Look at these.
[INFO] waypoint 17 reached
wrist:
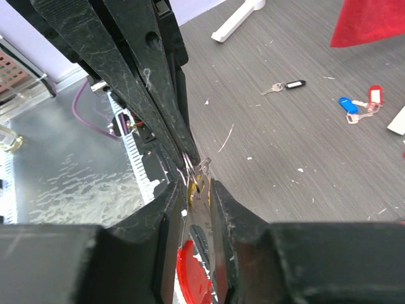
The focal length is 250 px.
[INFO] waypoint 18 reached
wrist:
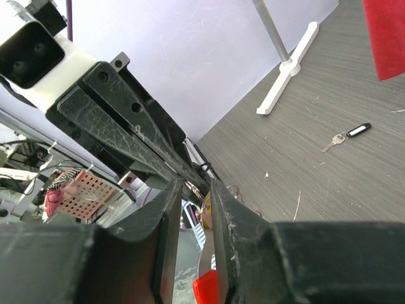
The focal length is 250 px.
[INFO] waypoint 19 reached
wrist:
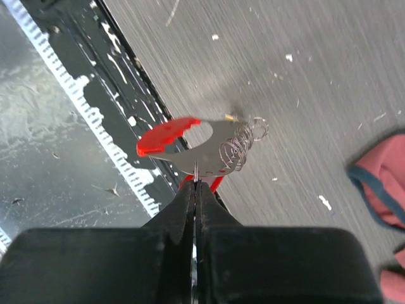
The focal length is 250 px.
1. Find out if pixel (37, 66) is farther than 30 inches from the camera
No
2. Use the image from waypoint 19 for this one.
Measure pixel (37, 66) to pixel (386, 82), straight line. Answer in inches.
20.5
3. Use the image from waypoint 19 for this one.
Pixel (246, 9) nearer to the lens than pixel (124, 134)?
Yes
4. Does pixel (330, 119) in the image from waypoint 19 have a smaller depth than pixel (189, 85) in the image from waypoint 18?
Yes
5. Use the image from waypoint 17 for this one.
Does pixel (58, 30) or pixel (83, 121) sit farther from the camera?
pixel (83, 121)
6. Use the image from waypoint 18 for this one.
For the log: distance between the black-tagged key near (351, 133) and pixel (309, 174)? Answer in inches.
4.7
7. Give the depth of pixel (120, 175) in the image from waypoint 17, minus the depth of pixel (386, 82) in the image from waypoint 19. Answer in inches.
10.8
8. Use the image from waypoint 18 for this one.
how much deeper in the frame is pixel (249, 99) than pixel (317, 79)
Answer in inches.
5.9
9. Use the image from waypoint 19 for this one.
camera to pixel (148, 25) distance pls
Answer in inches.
14.0
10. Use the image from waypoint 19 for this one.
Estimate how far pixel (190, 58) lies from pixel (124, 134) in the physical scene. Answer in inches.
6.5
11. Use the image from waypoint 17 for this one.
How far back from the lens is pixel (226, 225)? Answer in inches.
3.2
